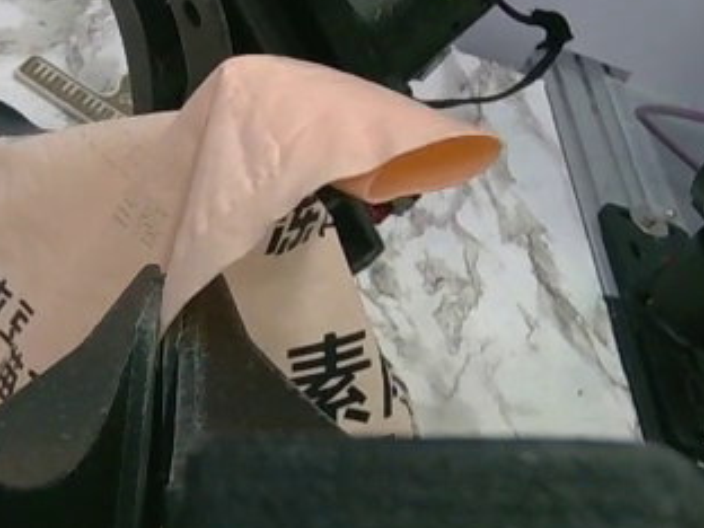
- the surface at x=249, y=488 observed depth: 1.3 inches.
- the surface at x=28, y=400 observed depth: 3.4 inches.
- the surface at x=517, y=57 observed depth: 31.5 inches.
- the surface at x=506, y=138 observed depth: 26.9 inches.
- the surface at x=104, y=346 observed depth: 4.0 inches.
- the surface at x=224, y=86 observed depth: 5.6 inches.
